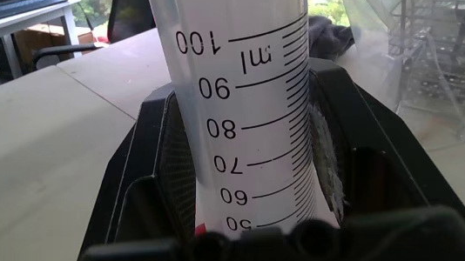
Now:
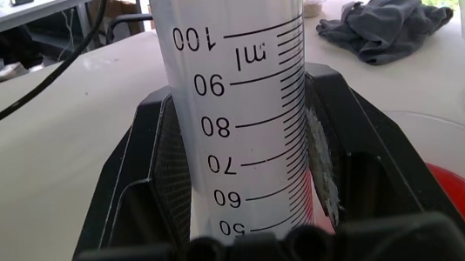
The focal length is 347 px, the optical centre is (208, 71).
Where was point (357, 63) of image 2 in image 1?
hidden
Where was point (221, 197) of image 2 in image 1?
moved
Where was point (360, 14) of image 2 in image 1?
hidden
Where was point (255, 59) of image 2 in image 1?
moved
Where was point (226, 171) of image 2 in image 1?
moved
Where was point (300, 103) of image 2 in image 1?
on the gripper
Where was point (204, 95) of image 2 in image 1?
moved
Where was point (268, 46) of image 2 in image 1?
moved
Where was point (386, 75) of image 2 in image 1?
hidden
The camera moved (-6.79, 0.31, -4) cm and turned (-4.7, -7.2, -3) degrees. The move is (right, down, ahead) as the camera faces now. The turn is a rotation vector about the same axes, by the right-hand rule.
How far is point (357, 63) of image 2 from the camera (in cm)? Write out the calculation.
Same point in image 1: hidden, so can't triangulate
Depth by eye ≈ 45.2 cm
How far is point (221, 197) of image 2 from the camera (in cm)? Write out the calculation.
Same point in image 1: it moved, so can't triangulate
Depth by eye ≈ 8.6 cm
